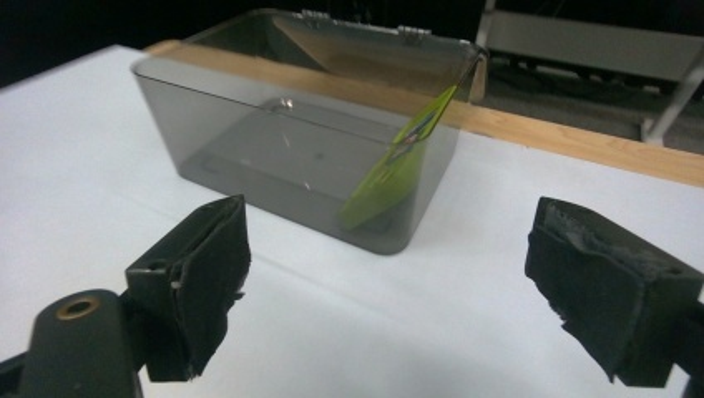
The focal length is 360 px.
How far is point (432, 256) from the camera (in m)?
0.260
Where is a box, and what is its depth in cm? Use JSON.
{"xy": [249, 133], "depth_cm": 24.2}
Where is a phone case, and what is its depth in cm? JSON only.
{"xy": [394, 161], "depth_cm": 20.6}
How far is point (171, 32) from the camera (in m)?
0.859
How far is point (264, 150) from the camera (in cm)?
24.5
